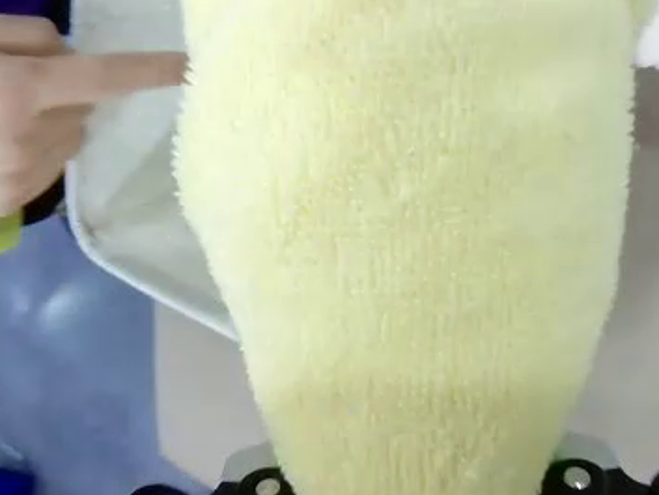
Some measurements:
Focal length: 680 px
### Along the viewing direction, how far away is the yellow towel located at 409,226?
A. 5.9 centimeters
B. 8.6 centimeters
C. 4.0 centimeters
B.

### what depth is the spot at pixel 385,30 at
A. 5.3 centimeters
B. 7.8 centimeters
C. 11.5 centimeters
B.

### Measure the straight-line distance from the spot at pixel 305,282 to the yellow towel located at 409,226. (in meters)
0.016 meters

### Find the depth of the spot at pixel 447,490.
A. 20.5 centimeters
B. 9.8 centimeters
B.

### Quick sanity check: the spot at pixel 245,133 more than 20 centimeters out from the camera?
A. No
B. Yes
A.

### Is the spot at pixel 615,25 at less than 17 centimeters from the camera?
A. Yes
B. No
A.

